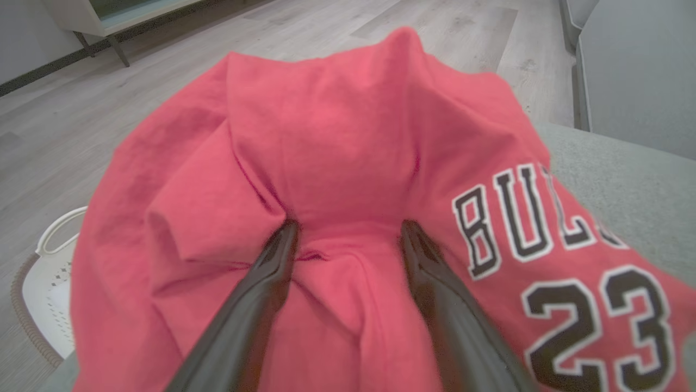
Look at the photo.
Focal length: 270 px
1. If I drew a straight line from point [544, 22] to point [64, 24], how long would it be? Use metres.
2.461 m.
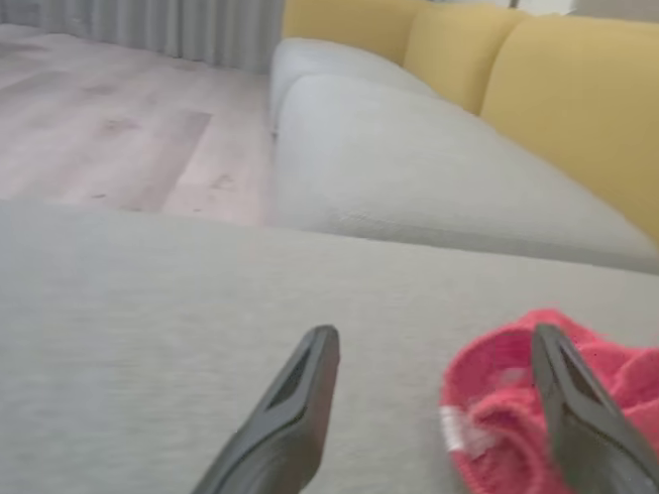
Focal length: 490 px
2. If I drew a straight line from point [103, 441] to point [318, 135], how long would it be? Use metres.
0.726 m.
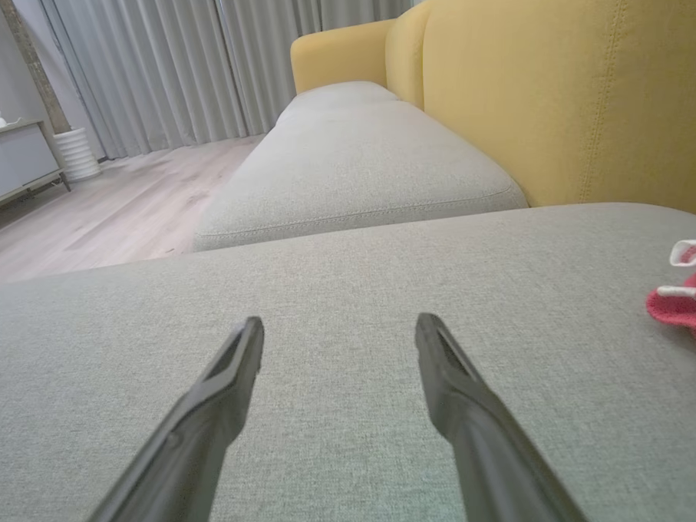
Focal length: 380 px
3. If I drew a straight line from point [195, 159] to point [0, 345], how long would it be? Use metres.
2.971 m.
